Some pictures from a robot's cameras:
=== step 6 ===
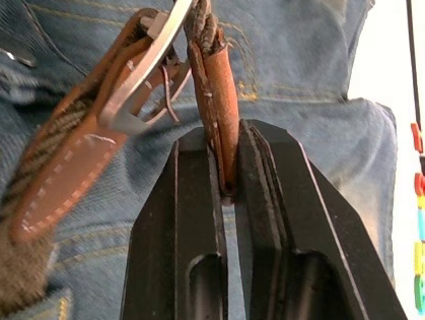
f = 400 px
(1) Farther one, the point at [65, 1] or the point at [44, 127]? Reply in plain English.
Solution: Looks like the point at [65, 1].
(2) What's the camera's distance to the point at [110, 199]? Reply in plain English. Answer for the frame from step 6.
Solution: The depth is 14.1 centimeters.
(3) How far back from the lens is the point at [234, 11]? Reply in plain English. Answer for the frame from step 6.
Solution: Roughly 21.1 centimeters from the viewpoint.
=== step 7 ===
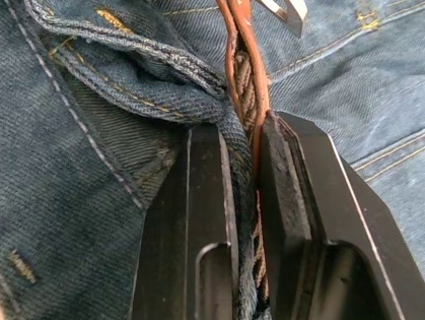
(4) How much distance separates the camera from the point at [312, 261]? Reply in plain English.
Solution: Around 6.4 centimeters.
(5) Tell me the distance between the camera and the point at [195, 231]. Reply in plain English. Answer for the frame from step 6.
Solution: Somewhere near 6.3 centimeters.
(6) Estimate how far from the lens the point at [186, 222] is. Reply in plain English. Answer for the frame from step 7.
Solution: Approximately 6.5 centimeters.
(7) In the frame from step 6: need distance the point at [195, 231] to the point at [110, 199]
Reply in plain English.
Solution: The distance is about 8.5 centimeters.
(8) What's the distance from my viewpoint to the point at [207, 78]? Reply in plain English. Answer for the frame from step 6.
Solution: Somewhere near 7.8 centimeters.
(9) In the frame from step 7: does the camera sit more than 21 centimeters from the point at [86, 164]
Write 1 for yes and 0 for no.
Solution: 0
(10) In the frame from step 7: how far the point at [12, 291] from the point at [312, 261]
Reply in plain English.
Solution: ~6.8 centimeters
